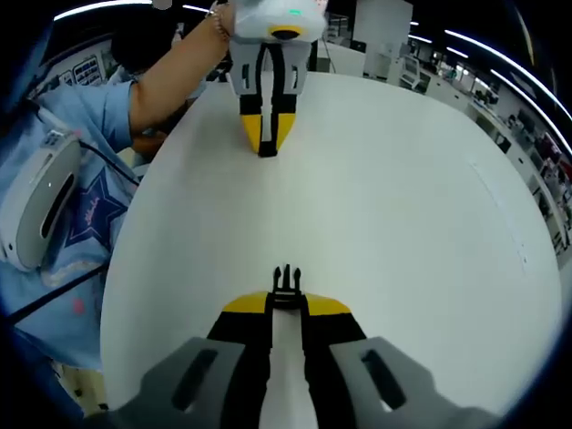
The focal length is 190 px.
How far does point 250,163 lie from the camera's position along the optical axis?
20.8cm

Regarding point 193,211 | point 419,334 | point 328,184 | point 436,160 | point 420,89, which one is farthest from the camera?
point 420,89

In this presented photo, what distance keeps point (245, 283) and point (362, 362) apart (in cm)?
10.3

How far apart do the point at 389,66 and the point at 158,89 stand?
4.39 meters

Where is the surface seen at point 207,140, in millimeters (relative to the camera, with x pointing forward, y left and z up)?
(239, 110, 103)

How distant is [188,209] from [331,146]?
18.3 cm

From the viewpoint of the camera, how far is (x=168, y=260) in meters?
0.14

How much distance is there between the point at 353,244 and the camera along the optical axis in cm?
15.2

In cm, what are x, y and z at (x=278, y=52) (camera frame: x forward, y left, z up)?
(14.5, 0.8, 16.6)

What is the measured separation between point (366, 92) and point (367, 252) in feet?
1.49

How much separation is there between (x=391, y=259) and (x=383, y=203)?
0.06 metres

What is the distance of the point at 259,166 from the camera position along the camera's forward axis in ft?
0.67

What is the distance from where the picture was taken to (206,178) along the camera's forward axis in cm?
19.4

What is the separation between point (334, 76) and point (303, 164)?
18.69 inches

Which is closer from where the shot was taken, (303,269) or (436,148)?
(303,269)

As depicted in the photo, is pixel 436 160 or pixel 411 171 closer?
pixel 411 171

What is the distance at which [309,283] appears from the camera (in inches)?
5.24

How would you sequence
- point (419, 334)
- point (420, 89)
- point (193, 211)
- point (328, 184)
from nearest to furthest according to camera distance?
point (419, 334), point (193, 211), point (328, 184), point (420, 89)

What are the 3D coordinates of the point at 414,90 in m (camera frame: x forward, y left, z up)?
(1.995, -1.980, 1.908)

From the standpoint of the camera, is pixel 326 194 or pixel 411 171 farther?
pixel 411 171

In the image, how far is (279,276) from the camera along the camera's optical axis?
13.4cm

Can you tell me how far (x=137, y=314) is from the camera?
10.7cm

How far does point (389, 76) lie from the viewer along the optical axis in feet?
7.78
